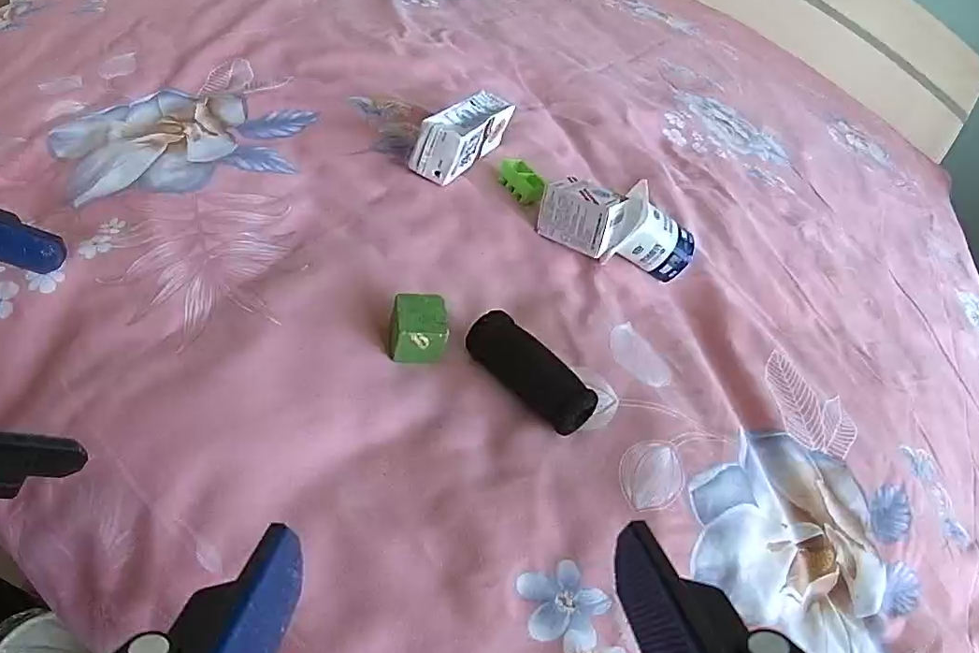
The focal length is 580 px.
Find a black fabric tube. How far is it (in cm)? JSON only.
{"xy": [511, 352], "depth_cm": 33.6}
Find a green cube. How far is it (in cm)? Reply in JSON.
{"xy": [417, 326], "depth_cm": 32.6}
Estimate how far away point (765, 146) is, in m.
0.765
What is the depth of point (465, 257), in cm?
41.2
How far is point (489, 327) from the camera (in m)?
0.342
